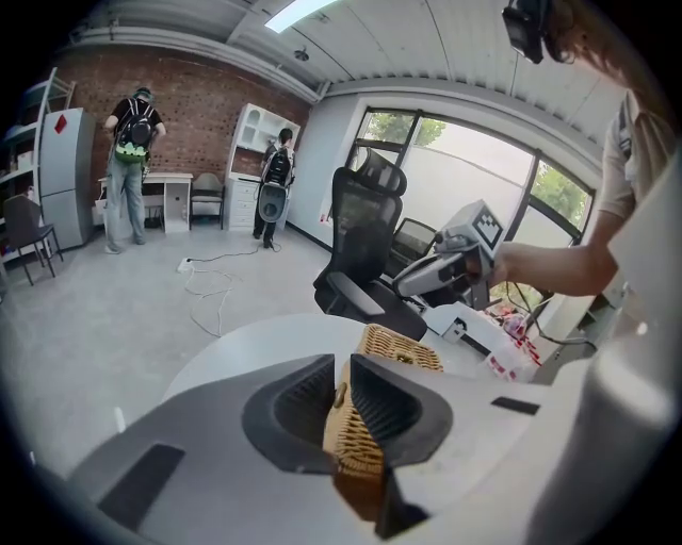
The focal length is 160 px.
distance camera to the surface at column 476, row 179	148.6 cm.
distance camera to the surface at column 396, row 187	84.3 cm.
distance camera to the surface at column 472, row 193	156.1 cm.
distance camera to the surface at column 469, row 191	157.9 cm.
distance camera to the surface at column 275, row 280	156.1 cm.
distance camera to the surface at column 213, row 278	121.8 cm.
